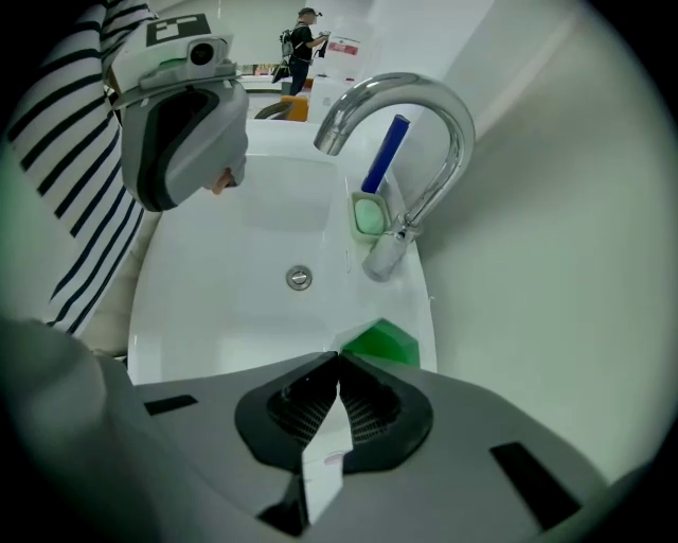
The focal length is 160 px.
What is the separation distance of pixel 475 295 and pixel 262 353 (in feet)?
1.58

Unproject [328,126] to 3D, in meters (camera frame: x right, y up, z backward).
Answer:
(-0.008, 0.103, -0.091)

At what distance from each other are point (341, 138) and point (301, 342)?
0.37 meters

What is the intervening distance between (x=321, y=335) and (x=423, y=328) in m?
0.22

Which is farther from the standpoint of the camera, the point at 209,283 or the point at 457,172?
the point at 209,283

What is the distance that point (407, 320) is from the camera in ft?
0.85

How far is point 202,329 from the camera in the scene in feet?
0.98

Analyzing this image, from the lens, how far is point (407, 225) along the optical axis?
0.691ft

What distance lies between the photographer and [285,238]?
0.43 meters

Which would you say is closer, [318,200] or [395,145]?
[395,145]

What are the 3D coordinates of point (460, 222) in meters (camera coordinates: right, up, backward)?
(0.290, 0.119, -0.324)

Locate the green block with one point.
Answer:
(382, 342)

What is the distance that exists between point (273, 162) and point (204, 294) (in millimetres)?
403

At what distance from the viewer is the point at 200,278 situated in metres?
0.33

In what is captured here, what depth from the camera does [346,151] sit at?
0.45 metres

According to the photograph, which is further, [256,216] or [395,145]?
[256,216]

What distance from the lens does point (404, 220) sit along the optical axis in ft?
0.69

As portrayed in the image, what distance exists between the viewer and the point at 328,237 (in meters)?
0.43
